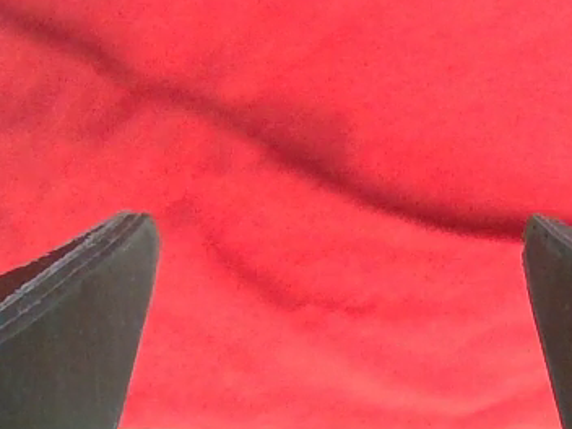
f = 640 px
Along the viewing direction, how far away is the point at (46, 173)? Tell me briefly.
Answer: The point at (46, 173) is at a depth of 24.1 cm.
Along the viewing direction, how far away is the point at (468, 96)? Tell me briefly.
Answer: The point at (468, 96) is at a depth of 26.7 cm.
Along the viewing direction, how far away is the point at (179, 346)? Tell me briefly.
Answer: The point at (179, 346) is at a depth of 26.9 cm.
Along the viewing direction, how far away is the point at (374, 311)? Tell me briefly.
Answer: The point at (374, 311) is at a depth of 28.4 cm.
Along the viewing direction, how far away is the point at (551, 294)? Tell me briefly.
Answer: The point at (551, 294) is at a depth of 12.9 cm.
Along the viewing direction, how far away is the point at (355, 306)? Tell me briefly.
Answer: The point at (355, 306) is at a depth of 28.1 cm.
